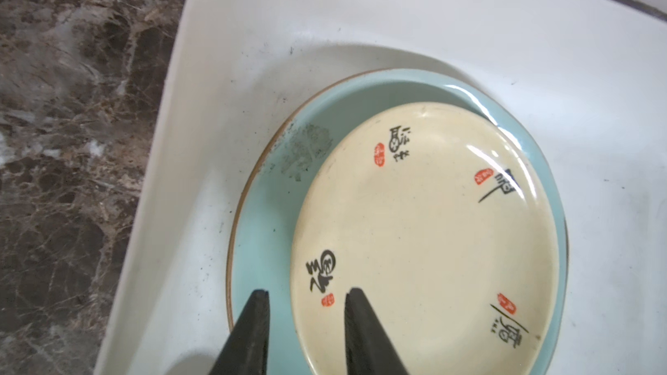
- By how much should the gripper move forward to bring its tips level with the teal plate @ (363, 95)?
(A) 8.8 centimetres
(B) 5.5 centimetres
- (A)
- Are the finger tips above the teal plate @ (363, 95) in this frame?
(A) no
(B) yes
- (A)
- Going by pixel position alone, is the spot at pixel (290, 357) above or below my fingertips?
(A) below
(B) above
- (A)
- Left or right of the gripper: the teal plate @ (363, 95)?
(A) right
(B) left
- (A)
